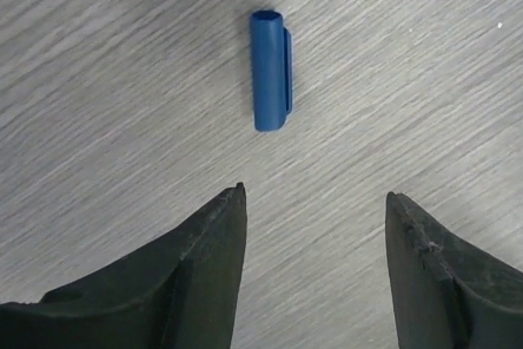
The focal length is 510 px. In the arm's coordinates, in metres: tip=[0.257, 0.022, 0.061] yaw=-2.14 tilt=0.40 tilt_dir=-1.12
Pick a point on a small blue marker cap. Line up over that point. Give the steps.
Small blue marker cap: at (269, 70)
Where the gripper would land: (287, 121)
Gap right in the image ≈ -0.006 m
Gap up in the image ≈ 0.022 m
Image right, in the arm's axes = (cos(yaw), sin(yaw)) = (cos(-2.14), sin(-2.14)) = (-0.539, -0.842)
Image up, in the arm's axes = (-sin(yaw), cos(yaw)) = (0.842, -0.539)
Move = gap right · image right + gap up · image up = -0.006 · (-0.539, -0.842) + 0.022 · (0.842, -0.539) = (0.022, -0.007) m
Goal = tip + move = (0.257, 0.022) + (0.022, -0.007) = (0.279, 0.015) m
Distance to move = √(0.022² + (-0.007)²) = 0.023 m
Lined up before moving (within 0.02 m)? 0.023 ≥ 0.02, so no
